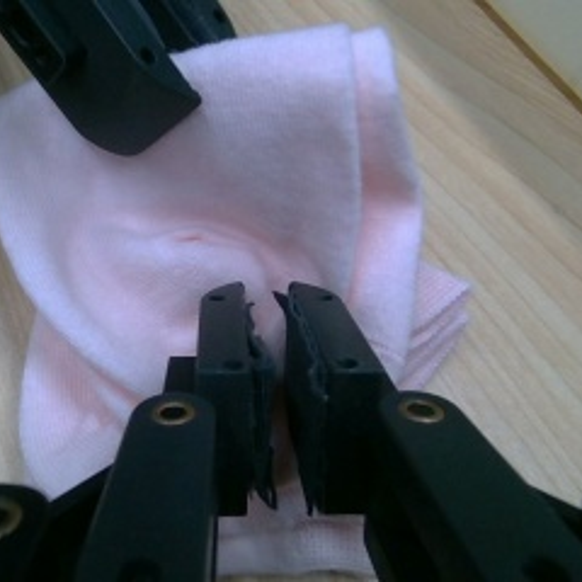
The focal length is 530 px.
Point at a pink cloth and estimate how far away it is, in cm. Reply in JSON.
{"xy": [263, 200], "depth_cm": 10.4}
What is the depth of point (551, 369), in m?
0.128
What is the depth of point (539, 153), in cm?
16.2
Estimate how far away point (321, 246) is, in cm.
9.3
